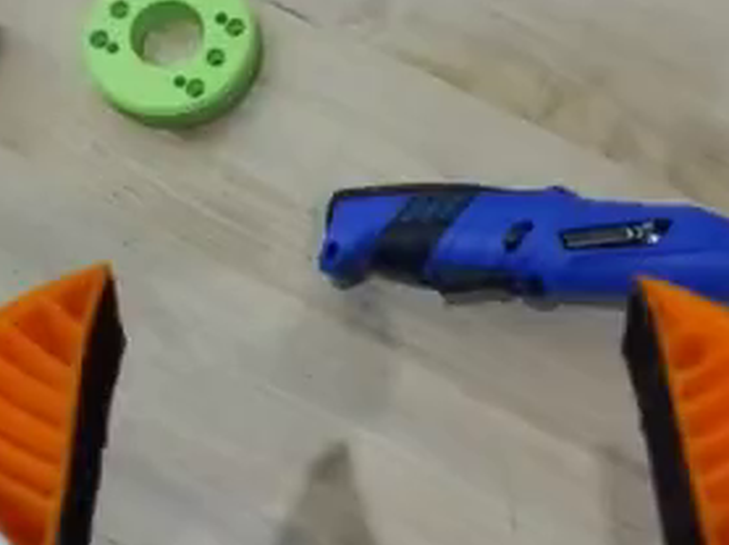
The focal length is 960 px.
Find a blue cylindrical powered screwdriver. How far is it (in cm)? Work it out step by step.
Position in the image: (462, 239)
Edges: (566, 300), (569, 193)
Span in the image = √((569 − 566)² + (300 − 193)²) = 107 px
Real span ≈ 5.0 cm
Distance = focal length × real span ÷ span in the image = 960 × 5.0 ÷ 107 = 44.9 cm
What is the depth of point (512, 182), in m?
0.480
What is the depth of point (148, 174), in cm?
48.6
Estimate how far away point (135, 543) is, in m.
0.437
